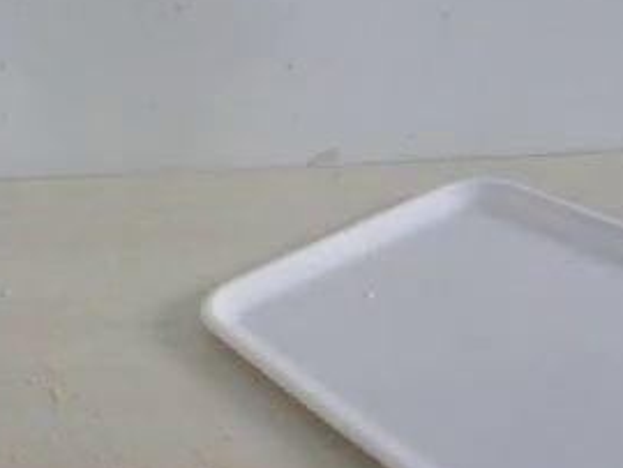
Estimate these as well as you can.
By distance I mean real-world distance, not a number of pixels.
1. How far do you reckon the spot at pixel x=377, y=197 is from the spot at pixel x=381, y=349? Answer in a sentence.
The distance of the spot at pixel x=377, y=197 from the spot at pixel x=381, y=349 is about 168 millimeters.
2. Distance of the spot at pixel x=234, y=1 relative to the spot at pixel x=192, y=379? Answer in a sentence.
The estimated distance from the spot at pixel x=234, y=1 to the spot at pixel x=192, y=379 is 259 millimeters.
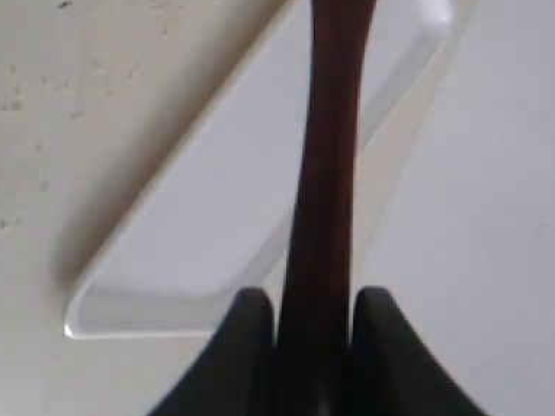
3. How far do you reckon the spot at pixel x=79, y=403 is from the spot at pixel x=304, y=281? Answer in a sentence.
The distance of the spot at pixel x=79, y=403 from the spot at pixel x=304, y=281 is about 343 millimeters.
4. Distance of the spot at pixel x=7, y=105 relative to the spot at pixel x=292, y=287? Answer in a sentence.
The estimated distance from the spot at pixel x=7, y=105 to the spot at pixel x=292, y=287 is 164 millimeters.
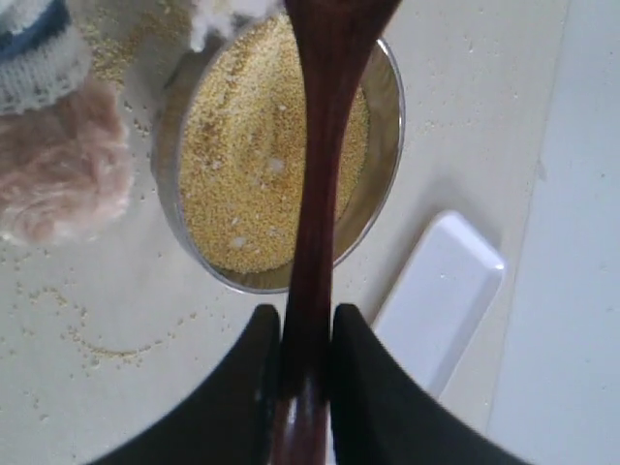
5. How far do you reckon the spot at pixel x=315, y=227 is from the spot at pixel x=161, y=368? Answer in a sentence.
The distance of the spot at pixel x=315, y=227 from the spot at pixel x=161, y=368 is about 224 millimeters.
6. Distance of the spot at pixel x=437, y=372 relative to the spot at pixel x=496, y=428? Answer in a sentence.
The estimated distance from the spot at pixel x=437, y=372 to the spot at pixel x=496, y=428 is 258 millimeters.
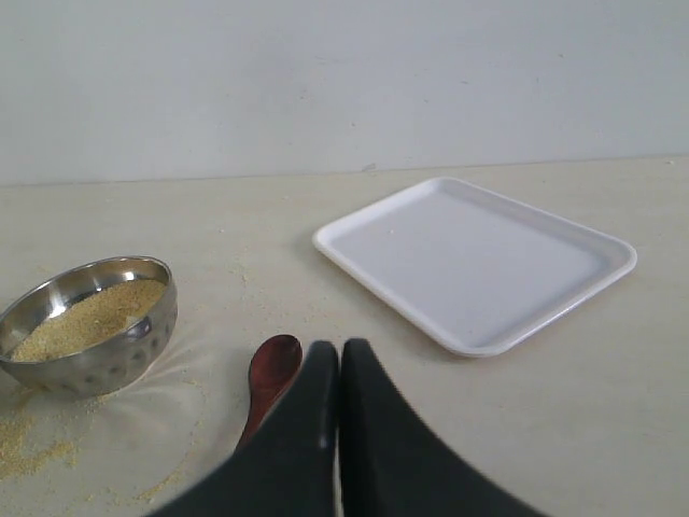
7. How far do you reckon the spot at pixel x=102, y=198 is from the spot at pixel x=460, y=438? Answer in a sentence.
The distance of the spot at pixel x=102, y=198 from the spot at pixel x=460, y=438 is about 659 millimeters.
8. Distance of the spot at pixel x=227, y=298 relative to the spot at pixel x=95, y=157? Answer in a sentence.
The estimated distance from the spot at pixel x=227, y=298 to the spot at pixel x=95, y=157 is 461 millimeters.
